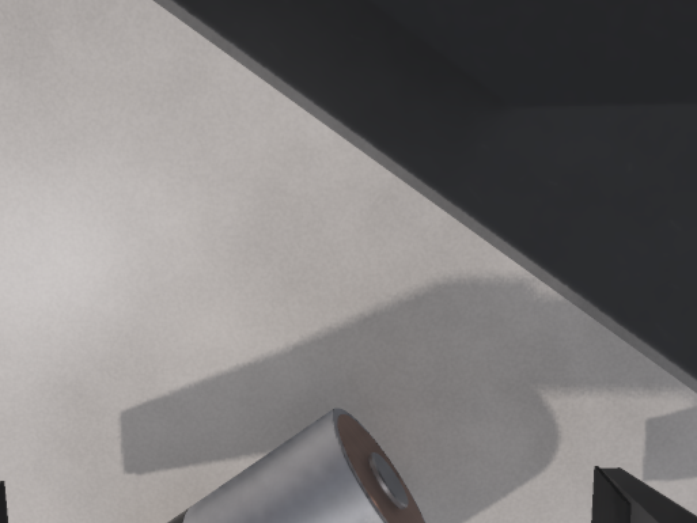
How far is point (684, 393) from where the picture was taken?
0.161 m

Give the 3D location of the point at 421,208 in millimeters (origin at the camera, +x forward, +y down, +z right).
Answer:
(153, -10, 14)

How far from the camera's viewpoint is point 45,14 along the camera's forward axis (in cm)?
14.5

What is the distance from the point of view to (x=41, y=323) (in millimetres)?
157

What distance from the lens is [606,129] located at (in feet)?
2.835

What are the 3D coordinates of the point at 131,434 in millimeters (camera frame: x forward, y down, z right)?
(161, 36, -45)

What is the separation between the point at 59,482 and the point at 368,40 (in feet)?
2.432

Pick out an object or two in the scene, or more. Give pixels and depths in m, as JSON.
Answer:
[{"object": "battery", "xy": [291, 522], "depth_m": 0.133}]

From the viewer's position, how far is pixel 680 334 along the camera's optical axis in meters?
0.909

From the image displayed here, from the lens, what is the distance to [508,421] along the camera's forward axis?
162 millimetres

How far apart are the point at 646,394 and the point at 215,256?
0.298 feet

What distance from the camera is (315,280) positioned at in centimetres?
15.6

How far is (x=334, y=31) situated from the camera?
840 millimetres
